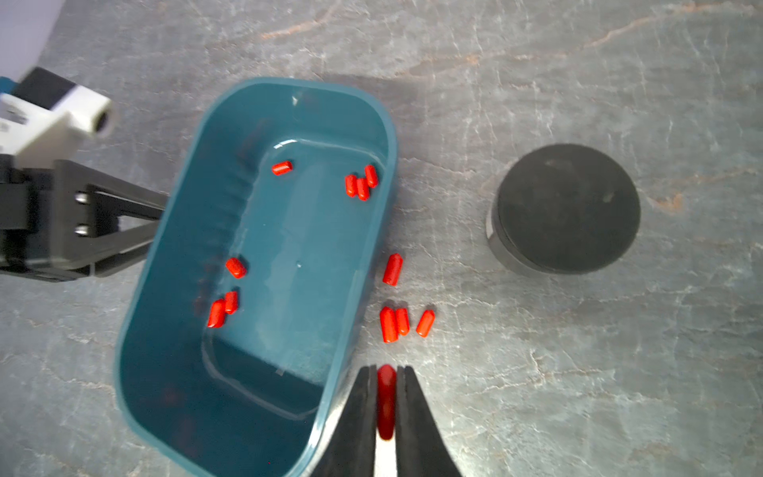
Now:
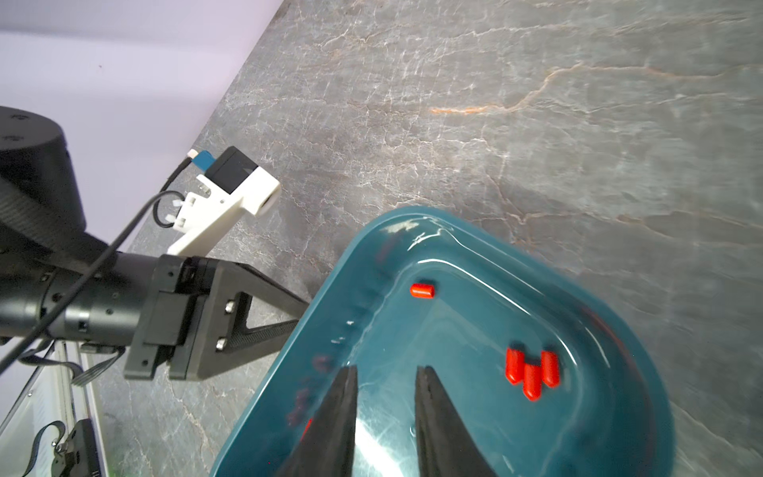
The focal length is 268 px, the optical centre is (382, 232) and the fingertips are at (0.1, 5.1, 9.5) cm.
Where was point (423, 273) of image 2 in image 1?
[279, 156]
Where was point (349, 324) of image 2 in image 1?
[228, 214]
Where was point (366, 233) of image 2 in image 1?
[209, 115]
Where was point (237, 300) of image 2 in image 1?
[89, 193]
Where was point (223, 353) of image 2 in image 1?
[89, 237]
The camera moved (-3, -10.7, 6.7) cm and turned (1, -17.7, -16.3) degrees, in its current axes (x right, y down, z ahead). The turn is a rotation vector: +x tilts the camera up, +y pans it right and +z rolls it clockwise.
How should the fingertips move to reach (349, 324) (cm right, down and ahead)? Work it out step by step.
In image 1: (228, 214)
Lens distortion: small
With the camera's turn undone = (228, 214) rotated by (-1, 17.7, 16.3) degrees = (332, 194)
Parallax in y = 194 − 324 = -130 px
Pixels from centre = 194 − 232 = -38 px
Depth = (focal length × move down − pixels from centre × move ahead) ÷ parallax = (268 × (-10.7) − (-38) × 6.7) ÷ (-130) = (-2867.6 − (-254.6)) ÷ (-130) = -2613 ÷ (-130) = 20.1 cm
Right of the camera ≈ -2.5 cm
Down from the camera ≈ 6.5 cm
From the fingertips = (right, down, depth) − fingertips = (-2.5, 6.5, 20.1) − (0.1, 5.1, 9.5) = (-2.6, 1.4, 10.6) cm
Would the fingertips close on that exact spot? no
